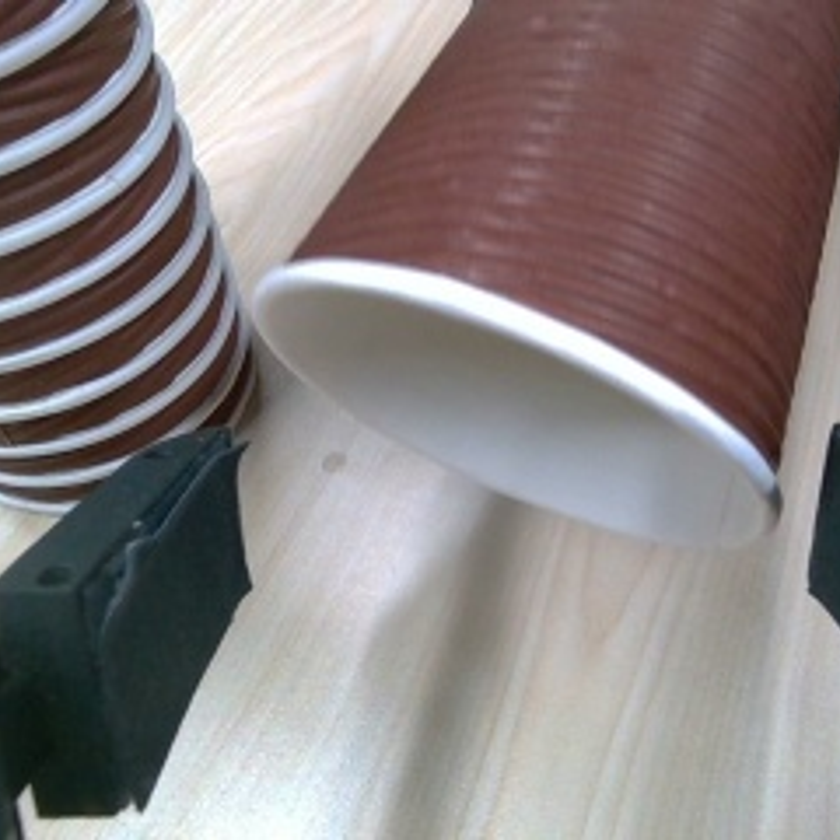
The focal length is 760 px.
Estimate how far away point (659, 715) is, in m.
0.169
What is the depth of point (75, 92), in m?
0.128
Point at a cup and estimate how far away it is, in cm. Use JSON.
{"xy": [589, 194], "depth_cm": 8.8}
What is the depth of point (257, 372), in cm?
22.5
